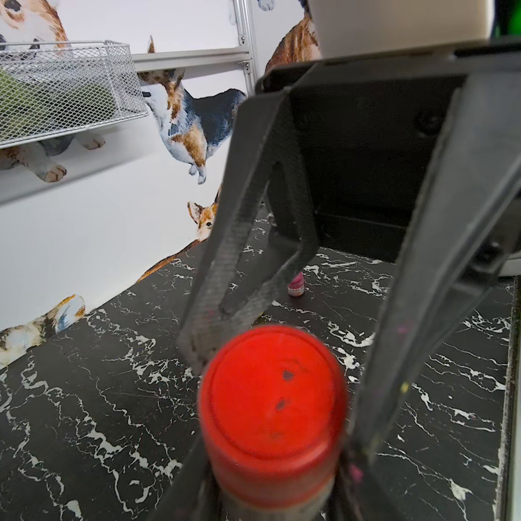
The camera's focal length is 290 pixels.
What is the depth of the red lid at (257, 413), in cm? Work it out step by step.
True size ≈ 2.9 cm
Edge pixels: (198, 404), (342, 428)
Size in pixels = sqrt((342 - 198)^2 + (428 - 404)^2) = 146 px
Distance = focal length * true size / size in pixels = 290 * 2.9 / 146 = 5.8 cm
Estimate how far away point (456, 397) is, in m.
0.363
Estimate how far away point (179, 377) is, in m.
0.441
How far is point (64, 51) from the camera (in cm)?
46.3
